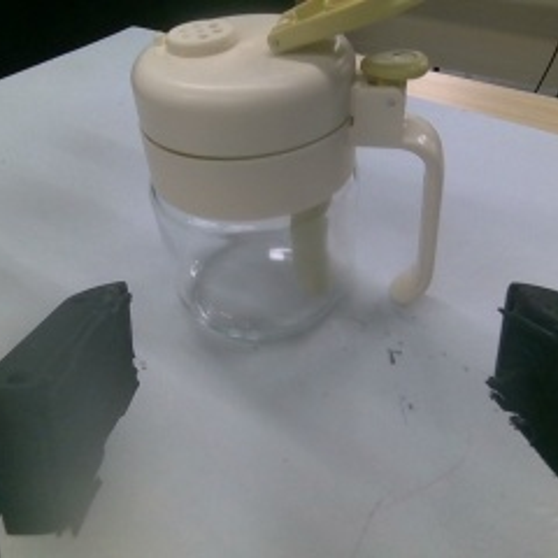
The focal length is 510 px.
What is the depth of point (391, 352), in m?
0.21
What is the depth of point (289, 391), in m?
0.20
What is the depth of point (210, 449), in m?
0.19
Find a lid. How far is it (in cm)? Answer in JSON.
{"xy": [238, 101], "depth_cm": 14.8}
